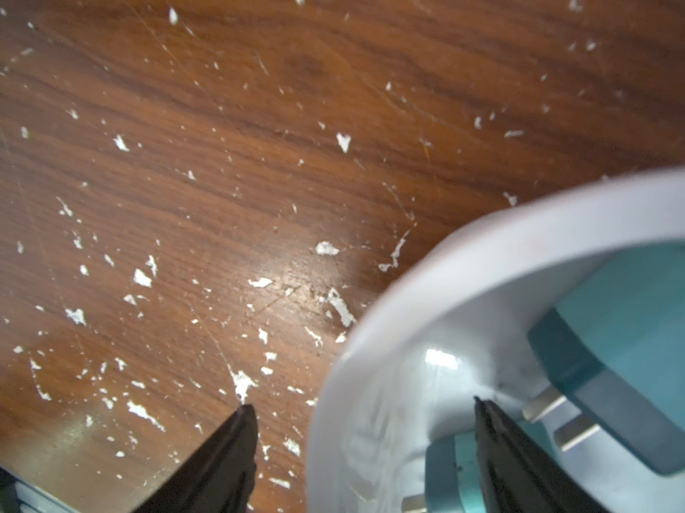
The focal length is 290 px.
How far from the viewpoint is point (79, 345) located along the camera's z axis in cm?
17.3

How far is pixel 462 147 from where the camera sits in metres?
0.089

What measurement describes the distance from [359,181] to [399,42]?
0.130ft

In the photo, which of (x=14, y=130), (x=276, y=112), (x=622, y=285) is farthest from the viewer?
(x=14, y=130)

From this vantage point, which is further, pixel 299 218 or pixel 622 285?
pixel 299 218

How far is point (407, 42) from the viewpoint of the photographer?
0.085 m

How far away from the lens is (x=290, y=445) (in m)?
0.146

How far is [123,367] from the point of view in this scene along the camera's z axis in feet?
0.549

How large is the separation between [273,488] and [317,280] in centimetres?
12.3

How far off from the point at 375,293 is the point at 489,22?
0.085 metres

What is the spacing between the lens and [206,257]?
5.03 inches

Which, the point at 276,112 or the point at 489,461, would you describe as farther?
the point at 276,112

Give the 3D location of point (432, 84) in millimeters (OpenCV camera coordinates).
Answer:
(27, -48, 86)

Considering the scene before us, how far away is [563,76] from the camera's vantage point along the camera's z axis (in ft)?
0.254

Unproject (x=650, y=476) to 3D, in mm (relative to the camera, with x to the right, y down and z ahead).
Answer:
(112, 75, 101)

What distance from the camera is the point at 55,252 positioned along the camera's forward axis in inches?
6.08

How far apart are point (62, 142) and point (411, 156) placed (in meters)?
0.154
